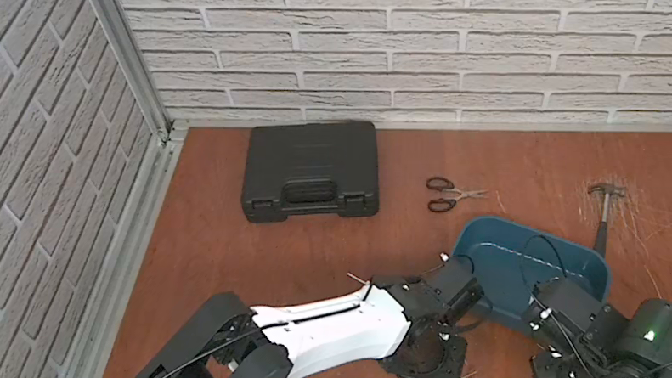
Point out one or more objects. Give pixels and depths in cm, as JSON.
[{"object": "teal plastic storage box", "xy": [511, 261], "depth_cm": 104.1}, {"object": "hammer with black handle", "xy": [608, 192], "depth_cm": 112.2}, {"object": "black handled scissors", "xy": [439, 204], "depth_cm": 111.1}, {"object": "black plastic tool case", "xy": [293, 168], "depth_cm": 110.5}]
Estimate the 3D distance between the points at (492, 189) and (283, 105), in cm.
45.4
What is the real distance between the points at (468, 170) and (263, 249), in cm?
40.3
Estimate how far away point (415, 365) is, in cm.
76.7
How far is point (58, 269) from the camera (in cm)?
92.6
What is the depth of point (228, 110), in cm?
124.3
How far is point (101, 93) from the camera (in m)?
1.055
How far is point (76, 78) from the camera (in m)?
0.978
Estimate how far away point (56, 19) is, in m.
0.916
